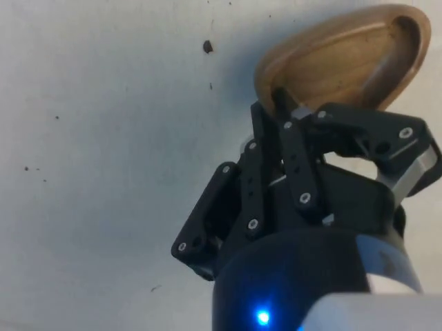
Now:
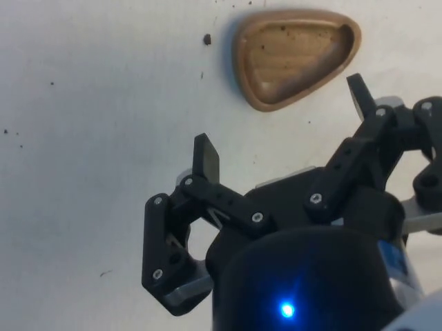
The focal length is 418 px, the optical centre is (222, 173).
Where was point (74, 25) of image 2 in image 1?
[61, 56]
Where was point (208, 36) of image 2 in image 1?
[207, 42]
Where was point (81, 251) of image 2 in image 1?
[127, 269]
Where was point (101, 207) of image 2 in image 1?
[136, 229]
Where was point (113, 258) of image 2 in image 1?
[160, 273]
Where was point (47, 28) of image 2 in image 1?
[36, 63]
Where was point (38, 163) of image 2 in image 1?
[65, 193]
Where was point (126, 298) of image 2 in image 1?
[182, 308]
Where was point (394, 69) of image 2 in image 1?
out of view
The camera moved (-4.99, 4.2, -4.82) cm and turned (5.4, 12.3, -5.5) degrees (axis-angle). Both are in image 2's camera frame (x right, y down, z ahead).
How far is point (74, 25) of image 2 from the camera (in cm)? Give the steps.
In image 1: (61, 56)
Lens distortion: small
Without the rotation = (61, 56) rotated by (-5.4, -12.3, 5.5) degrees = (-35, 66)
Shift in x = -35 - 74 = -109 px
Pixels from centre = -35 - 222 = -257 px
Depth = (focal length * move right - pixels from centre * move ahead) / shift = (418 * (-4.99) - (-257) * (-4.82)) / (-109) = (-2085.82 - 1238.74) / (-109) = -3324.56 / (-109) = 30.5 cm
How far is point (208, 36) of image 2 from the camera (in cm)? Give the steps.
In image 1: (207, 42)
Lens distortion: small
Without the rotation = (207, 42) rotated by (-5.4, -12.3, 5.5) degrees = (128, 76)
Shift in x = 128 - 208 = -80 px
Pixels from centre = 128 - 222 = -94 px
Depth = (focal length * move right - pixels from centre * move ahead) / shift = (418 * (-4.99) - (-94) * (-4.82)) / (-80) = (-2085.82 - 453.08) / (-80) = -2538.9 / (-80) = 31.7 cm
